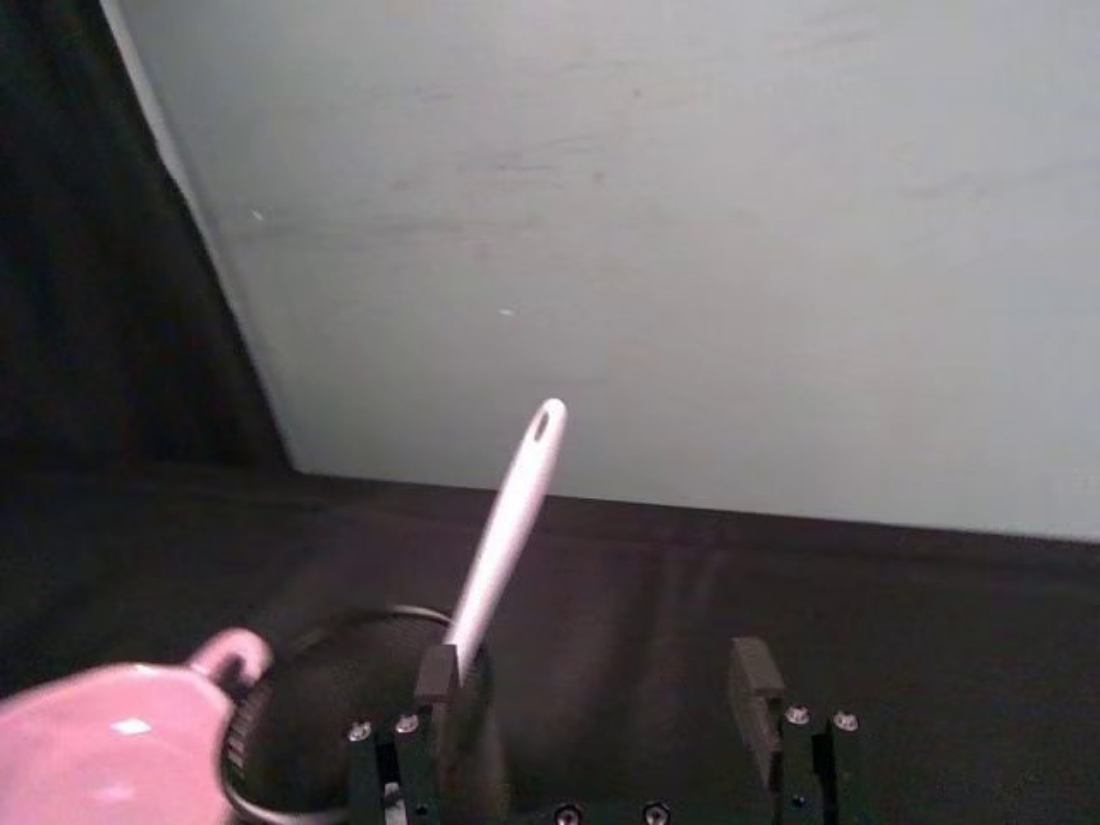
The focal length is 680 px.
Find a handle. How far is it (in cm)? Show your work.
Pixel: (525, 485)
Edges: (485, 528), (523, 544)
Apparent size = sqrt((523 - 485)^2 + (544 - 528)^2) = 41 px
Real size: about 1.4 cm
Distance from the camera = focal length * real size / apparent size = 680 * 1.4 / 41 = 23.2 cm
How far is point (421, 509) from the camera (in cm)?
50.4
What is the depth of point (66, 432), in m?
0.857
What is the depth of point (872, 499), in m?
0.747
